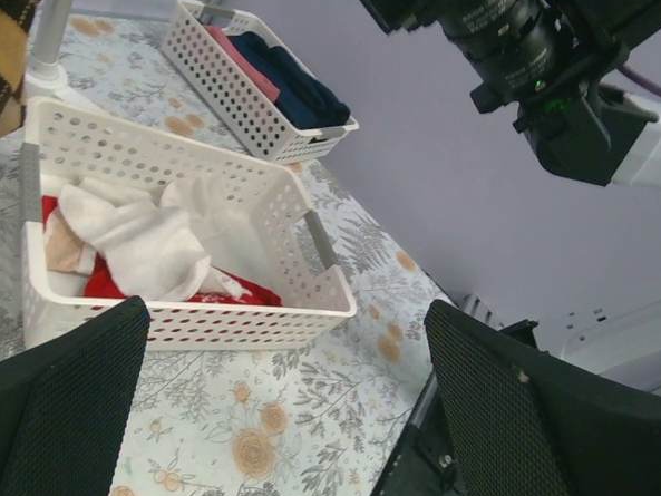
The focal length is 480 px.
(1) Tell me how far into the scene the point at (214,317) sits, measured from the camera. (in mm) Roughly is fine.
Solution: 383
(2) Tell me if the point at (292,409) is farther away than the point at (110,282). Answer yes or no.
Solution: yes
(3) please estimate depth for the point at (250,294)
(in mm) Roughly is fine.
Solution: 496
(4) How far from the camera would you say the point at (205,211) is? (in mm) Roughly is fine.
Solution: 529
(5) Looking at this photo, what's the depth of the point at (647,321)? (in mm) Roughly is fine.
Solution: 461
(6) Estimate depth: the point at (232,18). (in mm) Roughly is fine.
Solution: 818
